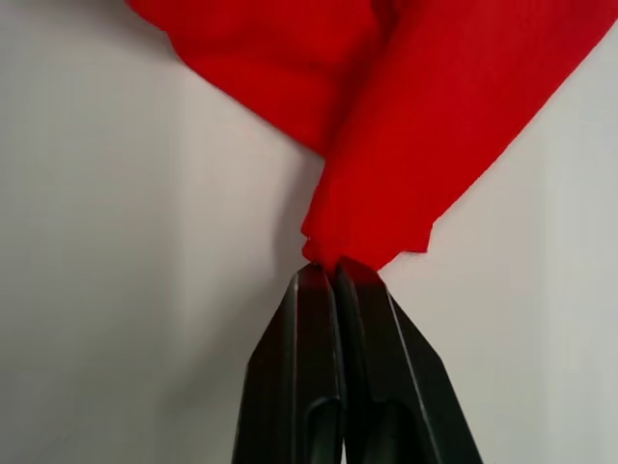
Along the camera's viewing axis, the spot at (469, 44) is 11.1 centimetres out.
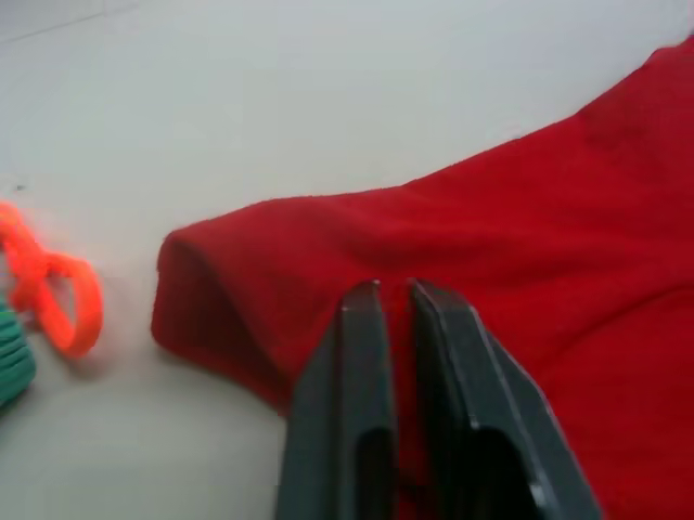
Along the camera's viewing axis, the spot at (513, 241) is 11.2 centimetres out.
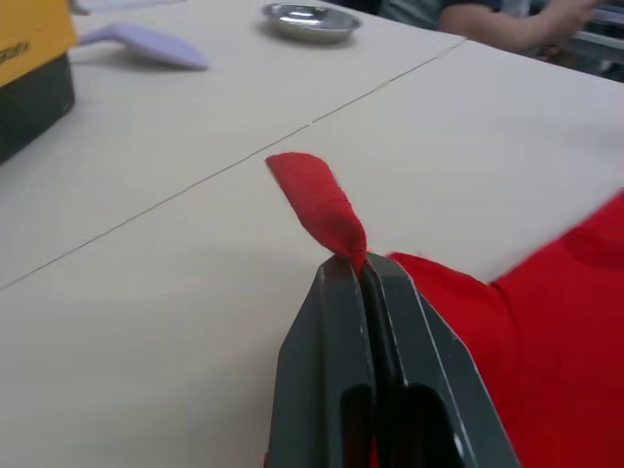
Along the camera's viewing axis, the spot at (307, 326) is 6.8 centimetres out.
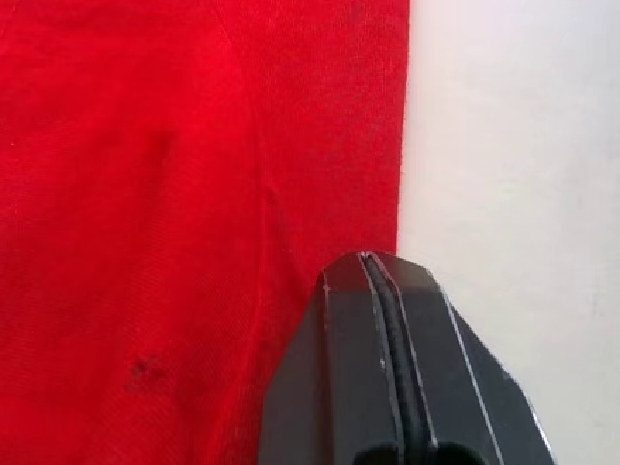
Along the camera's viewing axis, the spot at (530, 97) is 12.1 centimetres out.
